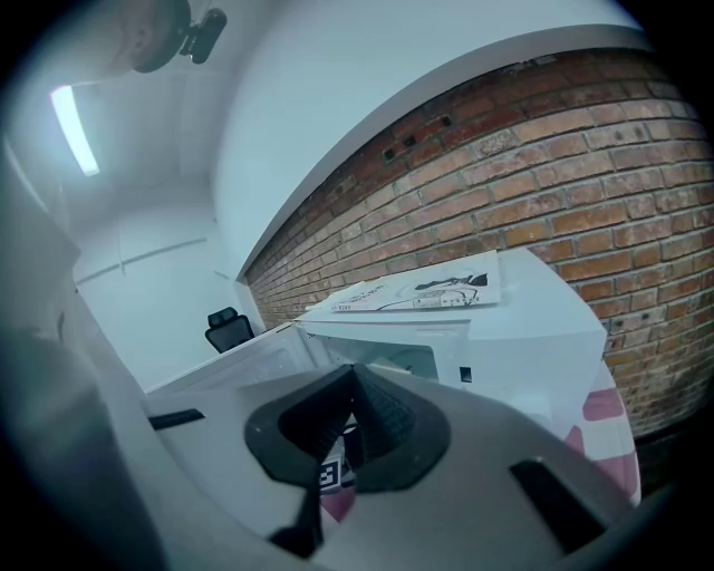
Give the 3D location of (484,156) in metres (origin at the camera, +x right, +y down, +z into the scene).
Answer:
(0.318, -0.317, 0.300)

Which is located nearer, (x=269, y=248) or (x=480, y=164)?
(x=480, y=164)

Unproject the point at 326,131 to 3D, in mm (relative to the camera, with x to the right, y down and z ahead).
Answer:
(-94, -466, 406)

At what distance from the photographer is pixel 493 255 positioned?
0.21 meters

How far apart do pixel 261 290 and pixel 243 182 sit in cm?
116.3

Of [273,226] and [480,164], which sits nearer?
[480,164]

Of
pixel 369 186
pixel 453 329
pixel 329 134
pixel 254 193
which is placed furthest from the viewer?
pixel 254 193

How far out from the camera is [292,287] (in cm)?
114.9

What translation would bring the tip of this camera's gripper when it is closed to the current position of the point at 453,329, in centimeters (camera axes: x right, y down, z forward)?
(9.2, -1.2, 2.9)

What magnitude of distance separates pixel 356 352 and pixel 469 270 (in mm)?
377

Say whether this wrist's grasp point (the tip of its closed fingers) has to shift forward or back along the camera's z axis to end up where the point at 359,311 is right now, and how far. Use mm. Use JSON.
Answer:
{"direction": "forward", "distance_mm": 126}

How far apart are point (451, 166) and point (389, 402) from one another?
526 millimetres

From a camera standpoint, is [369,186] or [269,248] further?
[269,248]

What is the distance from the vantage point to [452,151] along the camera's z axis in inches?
13.55

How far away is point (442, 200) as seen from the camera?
0.41 metres

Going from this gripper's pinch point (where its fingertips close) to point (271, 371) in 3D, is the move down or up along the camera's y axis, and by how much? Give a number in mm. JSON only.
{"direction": "down", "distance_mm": 132}

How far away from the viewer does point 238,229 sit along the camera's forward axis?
121.7 cm

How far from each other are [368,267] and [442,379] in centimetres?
52.5

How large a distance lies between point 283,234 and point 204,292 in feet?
5.96

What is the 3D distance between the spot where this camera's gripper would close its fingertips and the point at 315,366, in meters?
0.30

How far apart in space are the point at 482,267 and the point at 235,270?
7.170 ft

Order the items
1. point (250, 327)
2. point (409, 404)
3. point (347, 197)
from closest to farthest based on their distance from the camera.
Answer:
point (409, 404), point (347, 197), point (250, 327)

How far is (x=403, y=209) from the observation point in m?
0.49

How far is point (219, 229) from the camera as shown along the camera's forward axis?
1911 millimetres

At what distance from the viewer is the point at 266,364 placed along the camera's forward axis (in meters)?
0.30

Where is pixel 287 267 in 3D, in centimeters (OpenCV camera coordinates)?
(-48.3, -11.6, 111.5)

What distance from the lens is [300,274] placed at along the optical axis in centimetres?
102.6
